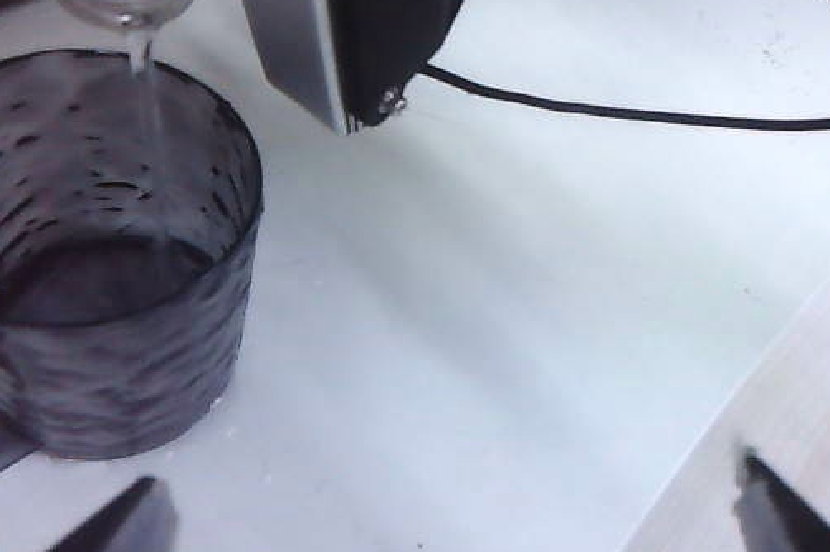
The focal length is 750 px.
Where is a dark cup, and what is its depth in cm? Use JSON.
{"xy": [118, 238], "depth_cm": 25.9}
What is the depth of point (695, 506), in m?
0.31
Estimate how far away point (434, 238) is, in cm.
30.9
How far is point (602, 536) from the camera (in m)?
0.26
